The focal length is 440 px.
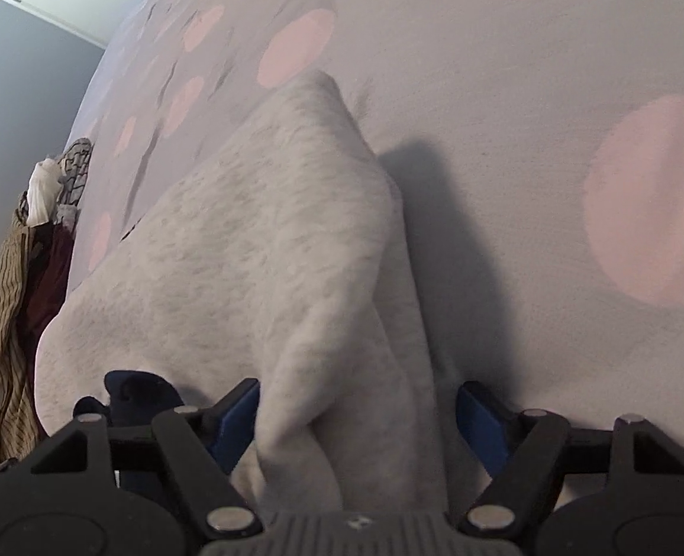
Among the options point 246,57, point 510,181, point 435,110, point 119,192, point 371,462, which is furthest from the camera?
point 119,192

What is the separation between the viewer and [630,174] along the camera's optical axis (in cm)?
12.2

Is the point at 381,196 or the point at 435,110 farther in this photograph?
the point at 435,110

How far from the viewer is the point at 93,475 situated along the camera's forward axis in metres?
0.063

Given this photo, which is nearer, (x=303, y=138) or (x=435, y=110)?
(x=303, y=138)

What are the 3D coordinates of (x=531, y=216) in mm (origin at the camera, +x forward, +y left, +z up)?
(144, -65, 22)

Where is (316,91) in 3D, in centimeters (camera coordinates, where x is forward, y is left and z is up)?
(14.1, 0.9, 6.3)

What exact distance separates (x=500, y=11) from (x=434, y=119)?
68 mm

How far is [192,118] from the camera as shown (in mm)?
373

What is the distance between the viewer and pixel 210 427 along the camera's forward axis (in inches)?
3.67

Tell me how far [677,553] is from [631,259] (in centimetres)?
10.0

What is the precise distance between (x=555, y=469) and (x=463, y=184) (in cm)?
12.0

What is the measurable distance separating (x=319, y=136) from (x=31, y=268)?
62.5cm

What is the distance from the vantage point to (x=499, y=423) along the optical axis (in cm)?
9.5

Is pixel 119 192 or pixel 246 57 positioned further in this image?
pixel 119 192

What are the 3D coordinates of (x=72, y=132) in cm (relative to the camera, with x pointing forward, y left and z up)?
(112.6, 83.2, 44.4)

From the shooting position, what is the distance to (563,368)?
0.124 meters

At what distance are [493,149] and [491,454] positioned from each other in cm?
11.4

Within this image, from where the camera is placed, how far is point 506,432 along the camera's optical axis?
0.301ft

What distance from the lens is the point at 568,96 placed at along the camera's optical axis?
143 mm

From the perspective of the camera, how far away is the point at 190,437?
80 mm

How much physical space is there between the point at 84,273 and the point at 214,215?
42.3 centimetres

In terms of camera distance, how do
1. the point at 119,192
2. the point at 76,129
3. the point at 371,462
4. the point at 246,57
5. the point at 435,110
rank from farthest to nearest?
the point at 76,129 > the point at 119,192 > the point at 246,57 > the point at 435,110 > the point at 371,462
